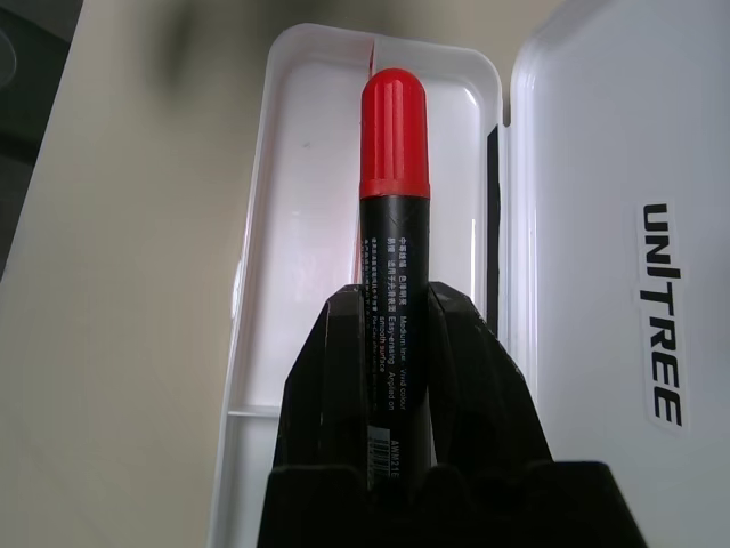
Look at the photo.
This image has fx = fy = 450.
What's the depth of the marker at (395,171) in this frame? 4.4 inches
Compute the depth of the point at (638,169) in camera coordinates. 4.6 inches
Estimate the distance between the camera and the point at (702,34). 4.1 inches
Is the gap between the camera and the point at (719,140) smaller than 2 inches? no
Say the depth of the point at (694,242). 4.0 inches
